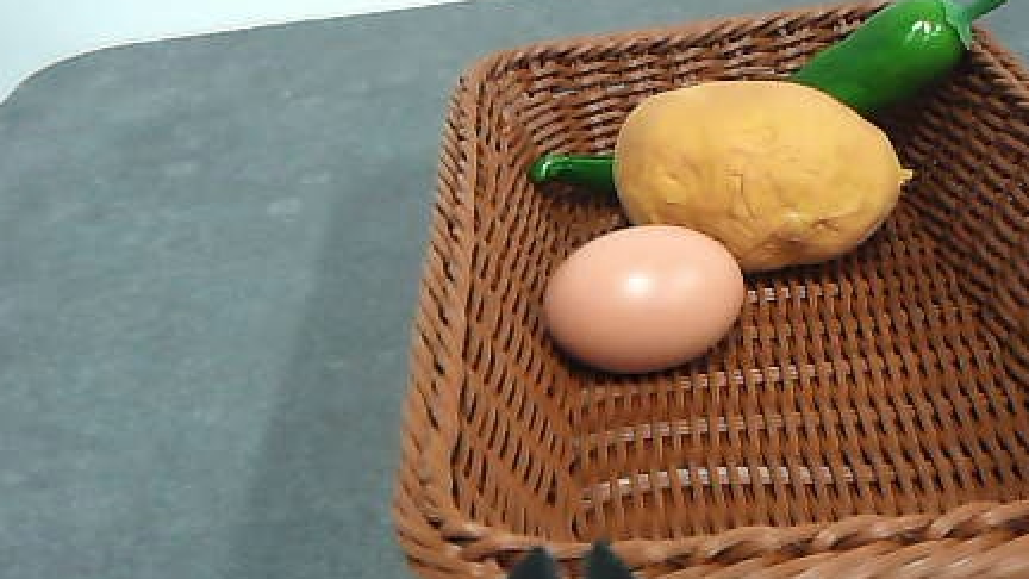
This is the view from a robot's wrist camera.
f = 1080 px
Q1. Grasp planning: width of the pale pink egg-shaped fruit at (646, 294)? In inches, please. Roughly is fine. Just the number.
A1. 2

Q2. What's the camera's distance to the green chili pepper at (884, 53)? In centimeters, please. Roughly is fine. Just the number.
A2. 38

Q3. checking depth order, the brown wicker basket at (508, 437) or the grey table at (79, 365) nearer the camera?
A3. brown wicker basket

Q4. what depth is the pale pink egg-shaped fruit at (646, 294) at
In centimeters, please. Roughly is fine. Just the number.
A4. 31

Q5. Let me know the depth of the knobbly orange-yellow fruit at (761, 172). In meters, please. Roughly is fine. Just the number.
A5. 0.33

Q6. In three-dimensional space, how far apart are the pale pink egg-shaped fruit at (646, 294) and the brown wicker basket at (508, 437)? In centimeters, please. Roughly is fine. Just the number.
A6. 6

